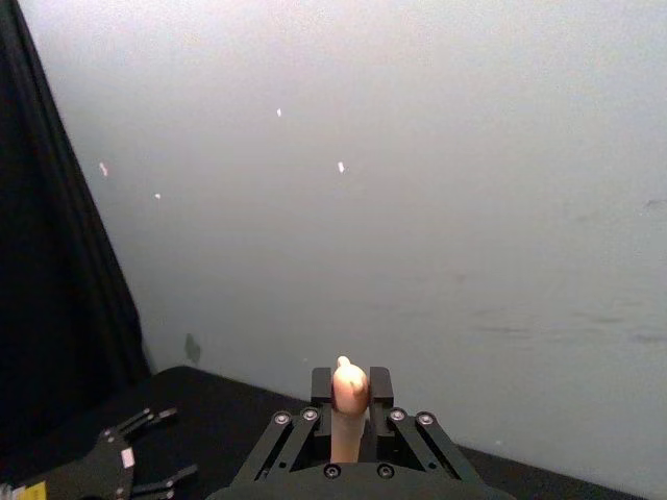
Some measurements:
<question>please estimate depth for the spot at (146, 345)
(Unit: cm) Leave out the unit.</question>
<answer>99.1</answer>
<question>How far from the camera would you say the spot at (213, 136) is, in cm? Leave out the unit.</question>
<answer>61.6</answer>
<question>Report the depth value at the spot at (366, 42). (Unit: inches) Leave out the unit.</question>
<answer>16.8</answer>
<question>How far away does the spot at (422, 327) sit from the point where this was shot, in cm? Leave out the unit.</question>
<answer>49.1</answer>
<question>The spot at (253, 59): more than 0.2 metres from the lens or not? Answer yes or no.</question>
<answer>Yes.</answer>
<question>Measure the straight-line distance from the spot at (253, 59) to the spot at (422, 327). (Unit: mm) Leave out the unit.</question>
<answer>399</answer>
